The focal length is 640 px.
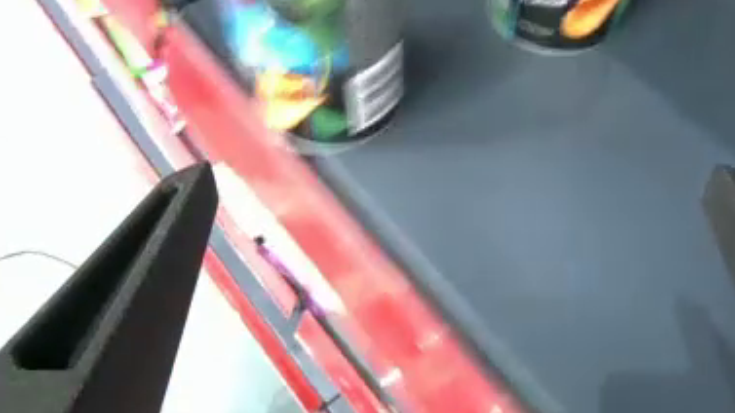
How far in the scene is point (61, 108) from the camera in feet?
4.76

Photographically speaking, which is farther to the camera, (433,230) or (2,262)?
(2,262)

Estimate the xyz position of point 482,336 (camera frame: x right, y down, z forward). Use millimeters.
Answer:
(41, 46, 225)

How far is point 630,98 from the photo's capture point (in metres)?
0.28

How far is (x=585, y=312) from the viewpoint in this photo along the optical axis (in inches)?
8.93

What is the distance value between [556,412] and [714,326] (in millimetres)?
67

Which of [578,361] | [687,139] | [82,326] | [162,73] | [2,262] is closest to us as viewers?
[82,326]

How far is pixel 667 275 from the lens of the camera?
23.2 cm

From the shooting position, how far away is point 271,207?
0.28 m

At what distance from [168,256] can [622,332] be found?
174 mm

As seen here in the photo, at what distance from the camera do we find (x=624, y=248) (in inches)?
9.40

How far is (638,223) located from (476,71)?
0.10 metres

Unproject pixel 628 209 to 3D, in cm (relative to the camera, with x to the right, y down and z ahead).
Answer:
(10.3, 0.1, 24.8)

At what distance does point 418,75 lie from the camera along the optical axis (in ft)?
0.95

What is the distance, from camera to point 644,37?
0.958 ft

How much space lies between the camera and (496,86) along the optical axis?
0.28 meters

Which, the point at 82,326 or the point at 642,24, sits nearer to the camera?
the point at 82,326

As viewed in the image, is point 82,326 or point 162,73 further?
point 162,73

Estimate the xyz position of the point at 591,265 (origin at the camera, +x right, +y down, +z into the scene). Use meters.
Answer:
(0.084, 0.023, 0.236)

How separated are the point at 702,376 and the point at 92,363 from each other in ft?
0.66

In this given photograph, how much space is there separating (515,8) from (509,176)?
0.260 ft

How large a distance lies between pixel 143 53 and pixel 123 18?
0.03 metres

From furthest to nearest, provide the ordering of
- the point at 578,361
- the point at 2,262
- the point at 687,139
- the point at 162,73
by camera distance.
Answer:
1. the point at 2,262
2. the point at 162,73
3. the point at 687,139
4. the point at 578,361
